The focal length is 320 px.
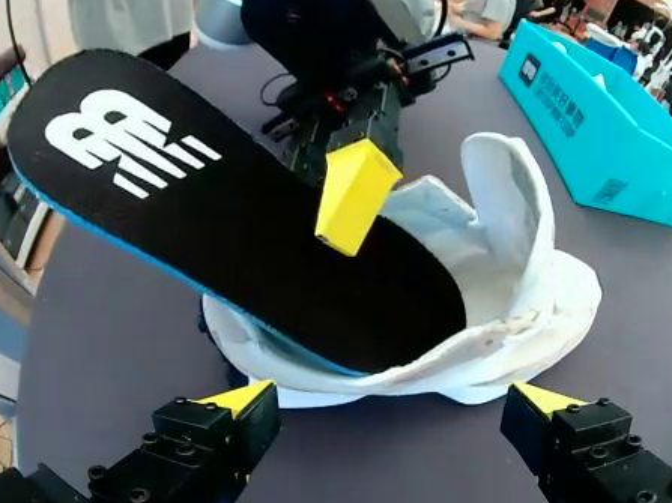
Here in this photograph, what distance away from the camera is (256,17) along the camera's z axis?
0.13 m

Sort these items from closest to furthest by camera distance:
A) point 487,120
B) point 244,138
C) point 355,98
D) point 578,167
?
point 244,138
point 355,98
point 578,167
point 487,120

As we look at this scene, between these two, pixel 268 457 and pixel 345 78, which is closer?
pixel 345 78

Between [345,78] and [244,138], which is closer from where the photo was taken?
[244,138]

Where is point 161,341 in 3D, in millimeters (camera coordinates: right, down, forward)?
(-143, 68, 219)

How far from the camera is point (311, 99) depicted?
16.7 cm

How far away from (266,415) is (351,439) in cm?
11.7

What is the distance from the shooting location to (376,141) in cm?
12.1

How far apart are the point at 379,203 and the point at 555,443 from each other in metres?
0.11

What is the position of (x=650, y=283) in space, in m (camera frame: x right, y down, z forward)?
(0.399, 0.034, 0.255)

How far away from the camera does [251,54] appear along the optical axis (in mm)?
497

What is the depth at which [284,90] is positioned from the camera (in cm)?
18.1

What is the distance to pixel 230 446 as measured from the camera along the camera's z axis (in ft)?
0.23

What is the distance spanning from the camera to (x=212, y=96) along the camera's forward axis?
410 millimetres

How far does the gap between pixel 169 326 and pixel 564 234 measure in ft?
1.32

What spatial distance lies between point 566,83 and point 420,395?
44.6 centimetres

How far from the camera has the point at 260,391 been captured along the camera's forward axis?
0.329 feet

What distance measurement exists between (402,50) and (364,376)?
0.16 meters

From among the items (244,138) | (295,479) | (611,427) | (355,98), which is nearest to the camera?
(611,427)

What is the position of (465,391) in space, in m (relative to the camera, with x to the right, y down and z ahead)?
(0.083, 0.092, 0.181)

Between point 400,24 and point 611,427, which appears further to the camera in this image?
point 400,24

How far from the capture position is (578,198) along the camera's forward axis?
0.32 meters

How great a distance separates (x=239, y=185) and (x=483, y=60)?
692 millimetres
